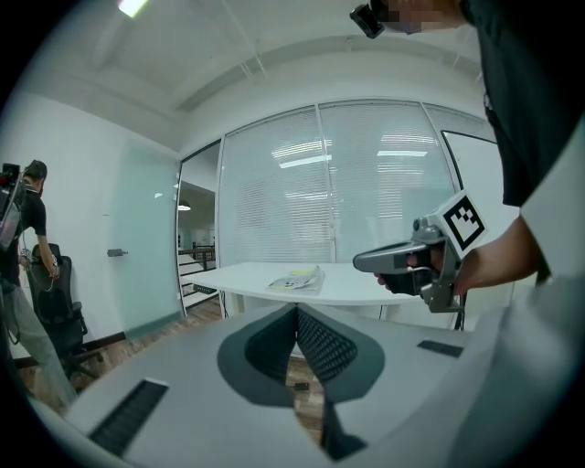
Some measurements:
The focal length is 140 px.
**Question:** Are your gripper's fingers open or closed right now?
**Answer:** Closed, or nearly so

**Question:** I'm trying to figure out if the point at [220, 140] or the book at pixel [296, 279] is closer to the camera. Which?
**Answer:** book at pixel [296, 279]

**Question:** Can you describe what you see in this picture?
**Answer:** A fisheye view from the gripper shows an office room with a white table holding some printed material, a person on the right with a handheld device bearing a black-and-white marker, and another person on the left near a black office chair.

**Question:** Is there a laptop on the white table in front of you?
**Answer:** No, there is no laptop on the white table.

